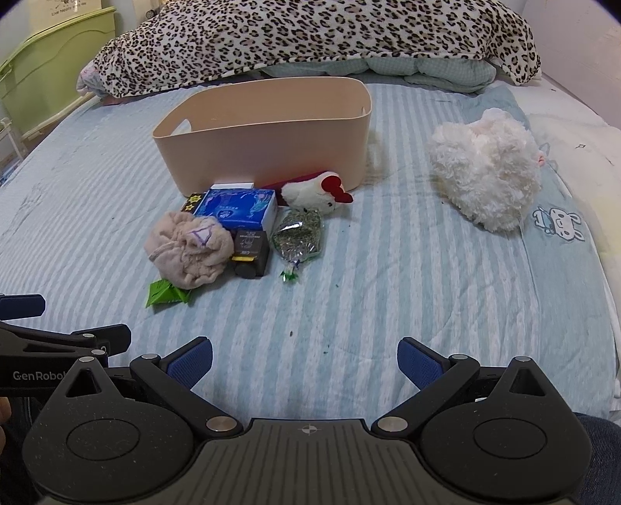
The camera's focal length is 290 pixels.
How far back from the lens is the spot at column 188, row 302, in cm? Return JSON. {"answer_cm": 29.5}
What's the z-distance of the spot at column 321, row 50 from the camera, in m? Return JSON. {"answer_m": 0.599}
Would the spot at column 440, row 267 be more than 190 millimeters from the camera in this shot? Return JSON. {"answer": true}
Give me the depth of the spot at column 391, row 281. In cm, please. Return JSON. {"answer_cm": 29.8}
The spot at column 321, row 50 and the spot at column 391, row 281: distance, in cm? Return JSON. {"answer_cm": 66.8}
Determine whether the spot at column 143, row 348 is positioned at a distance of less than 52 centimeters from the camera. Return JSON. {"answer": true}
